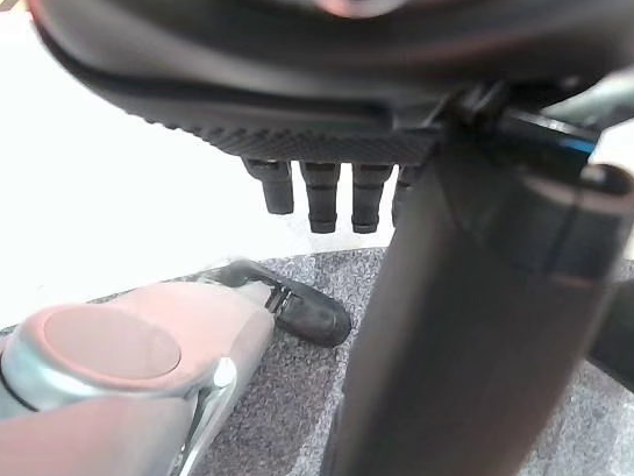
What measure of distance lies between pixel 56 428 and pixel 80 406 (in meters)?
0.01

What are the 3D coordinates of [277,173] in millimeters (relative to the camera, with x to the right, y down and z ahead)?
(-19, -30, 171)

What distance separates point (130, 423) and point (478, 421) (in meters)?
0.14

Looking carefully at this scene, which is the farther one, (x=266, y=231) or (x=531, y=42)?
(x=266, y=231)

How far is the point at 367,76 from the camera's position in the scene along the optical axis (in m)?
0.05

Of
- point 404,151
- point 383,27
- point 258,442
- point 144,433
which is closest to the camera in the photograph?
point 383,27

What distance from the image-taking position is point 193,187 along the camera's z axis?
0.51 m

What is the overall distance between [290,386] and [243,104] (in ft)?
1.59

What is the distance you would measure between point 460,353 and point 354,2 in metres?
0.06

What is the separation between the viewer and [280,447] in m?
0.48

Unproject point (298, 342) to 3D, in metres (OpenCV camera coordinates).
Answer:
(-0.026, 0.147, 0.493)

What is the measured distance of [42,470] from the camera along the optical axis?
0.364 feet

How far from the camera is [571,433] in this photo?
1.701ft

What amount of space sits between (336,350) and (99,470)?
0.39 m

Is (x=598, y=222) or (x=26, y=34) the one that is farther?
(x=26, y=34)

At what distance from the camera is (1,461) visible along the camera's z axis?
0.345ft

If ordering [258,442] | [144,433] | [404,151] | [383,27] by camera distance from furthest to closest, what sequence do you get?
[258,442] → [144,433] → [404,151] → [383,27]

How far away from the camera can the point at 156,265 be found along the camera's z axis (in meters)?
0.49

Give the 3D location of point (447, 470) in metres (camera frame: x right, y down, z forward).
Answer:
(0.026, 0.046, 0.066)

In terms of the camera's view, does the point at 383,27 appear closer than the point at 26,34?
Yes

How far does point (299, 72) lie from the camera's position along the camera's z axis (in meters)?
0.05

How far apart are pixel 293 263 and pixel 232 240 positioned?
91mm

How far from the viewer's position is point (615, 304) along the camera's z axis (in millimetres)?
394
